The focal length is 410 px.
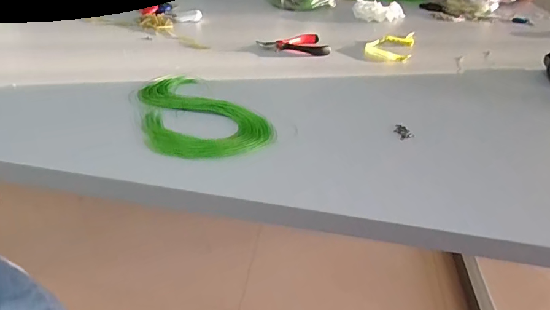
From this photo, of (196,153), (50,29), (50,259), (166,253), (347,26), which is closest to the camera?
(196,153)

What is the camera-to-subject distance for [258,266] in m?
1.197

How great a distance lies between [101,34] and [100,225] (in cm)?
58.4

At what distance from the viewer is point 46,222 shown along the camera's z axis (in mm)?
1012

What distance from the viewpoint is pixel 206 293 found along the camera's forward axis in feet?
3.844

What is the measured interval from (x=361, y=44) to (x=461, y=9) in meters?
0.475

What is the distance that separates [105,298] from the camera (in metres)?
1.068

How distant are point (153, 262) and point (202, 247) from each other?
14.1 cm

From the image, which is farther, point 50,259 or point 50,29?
point 50,259

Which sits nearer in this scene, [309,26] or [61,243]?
[309,26]

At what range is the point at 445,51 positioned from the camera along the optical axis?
0.833 m

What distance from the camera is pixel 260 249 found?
1200mm

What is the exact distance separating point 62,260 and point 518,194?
40.78 inches

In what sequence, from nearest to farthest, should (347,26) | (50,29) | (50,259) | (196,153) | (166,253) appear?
(196,153)
(50,29)
(347,26)
(50,259)
(166,253)

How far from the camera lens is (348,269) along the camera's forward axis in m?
1.177

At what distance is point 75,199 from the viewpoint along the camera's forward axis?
104.9cm

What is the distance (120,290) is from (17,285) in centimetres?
62.3

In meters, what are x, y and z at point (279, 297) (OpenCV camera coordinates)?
(0.013, 0.415, 1.186)

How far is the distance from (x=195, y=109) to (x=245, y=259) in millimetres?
807

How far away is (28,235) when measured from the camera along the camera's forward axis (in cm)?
98.5

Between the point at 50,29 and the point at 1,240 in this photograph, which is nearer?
the point at 50,29

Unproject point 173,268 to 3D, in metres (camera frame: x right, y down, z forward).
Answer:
(-0.289, 0.322, 1.154)

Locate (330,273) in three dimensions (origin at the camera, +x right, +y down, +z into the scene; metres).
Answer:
(0.162, 0.345, 1.185)
